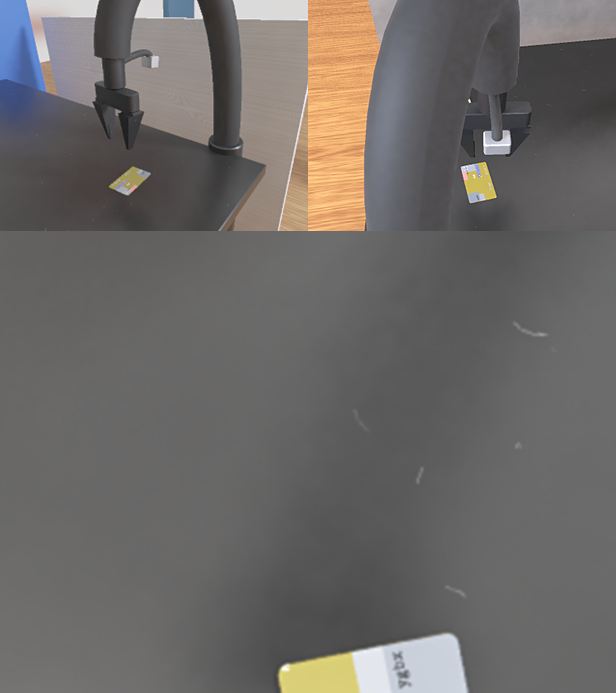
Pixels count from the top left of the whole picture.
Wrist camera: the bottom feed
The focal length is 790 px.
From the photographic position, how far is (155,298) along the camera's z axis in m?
0.23

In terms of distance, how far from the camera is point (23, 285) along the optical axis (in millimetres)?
234

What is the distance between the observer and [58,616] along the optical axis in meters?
0.23

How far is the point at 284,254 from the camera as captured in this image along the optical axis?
0.762 feet

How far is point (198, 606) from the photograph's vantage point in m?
0.23

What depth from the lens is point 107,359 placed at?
233 millimetres

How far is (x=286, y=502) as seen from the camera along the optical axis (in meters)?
0.23
